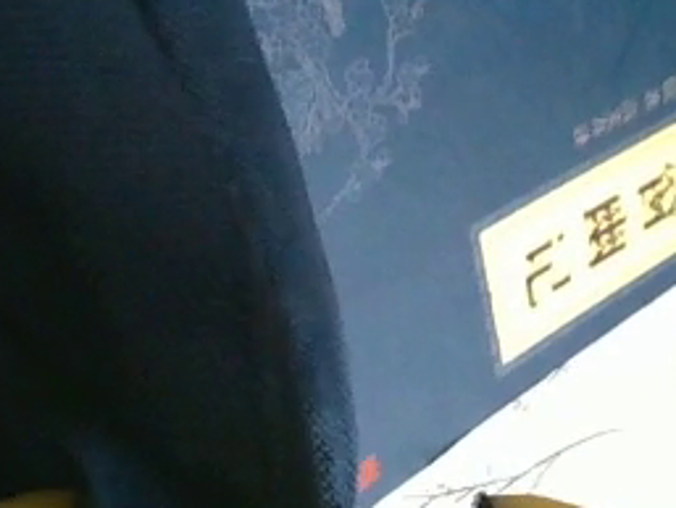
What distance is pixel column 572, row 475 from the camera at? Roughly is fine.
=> 26 centimetres
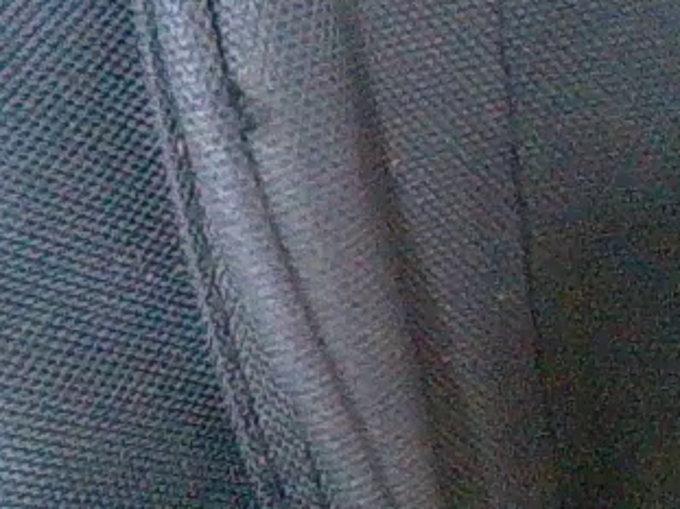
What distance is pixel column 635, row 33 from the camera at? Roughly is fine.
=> 9 centimetres
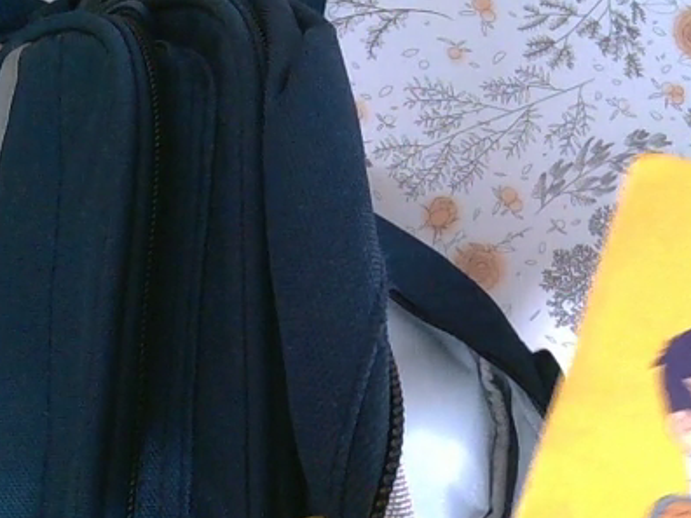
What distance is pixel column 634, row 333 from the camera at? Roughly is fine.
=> 18 centimetres
